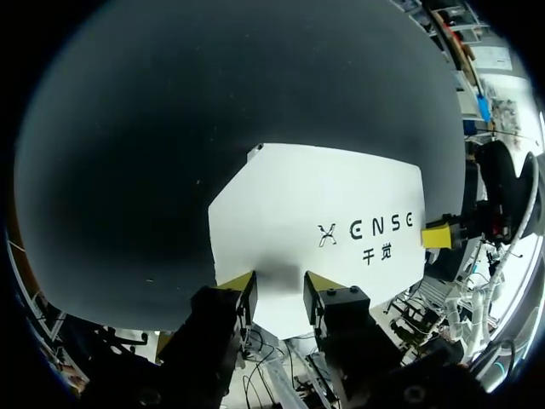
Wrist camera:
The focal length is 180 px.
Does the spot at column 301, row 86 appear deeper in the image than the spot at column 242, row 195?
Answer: yes
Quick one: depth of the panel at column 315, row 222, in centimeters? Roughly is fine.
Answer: Roughly 12 cm from the viewpoint.
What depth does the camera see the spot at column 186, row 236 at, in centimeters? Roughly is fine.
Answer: 14 cm from the camera.
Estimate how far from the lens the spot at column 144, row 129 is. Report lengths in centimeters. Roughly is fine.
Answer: Roughly 11 cm.
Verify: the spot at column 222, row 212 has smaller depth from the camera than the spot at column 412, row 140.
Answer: yes
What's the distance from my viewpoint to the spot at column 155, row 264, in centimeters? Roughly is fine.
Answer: About 14 cm.
